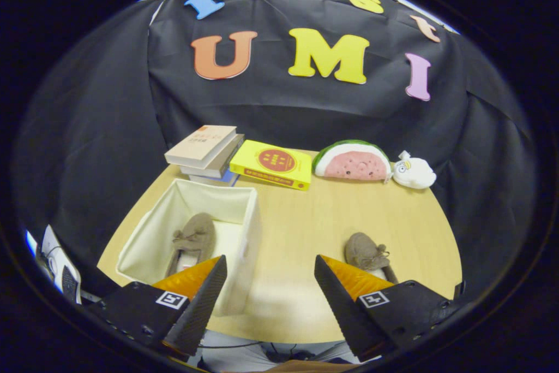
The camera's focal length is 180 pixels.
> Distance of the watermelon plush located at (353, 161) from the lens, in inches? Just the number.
22.2
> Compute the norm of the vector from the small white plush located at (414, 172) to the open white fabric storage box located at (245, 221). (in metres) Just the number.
0.658
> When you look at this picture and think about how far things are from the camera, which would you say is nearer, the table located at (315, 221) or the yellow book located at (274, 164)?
table
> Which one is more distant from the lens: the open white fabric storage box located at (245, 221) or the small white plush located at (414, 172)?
small white plush
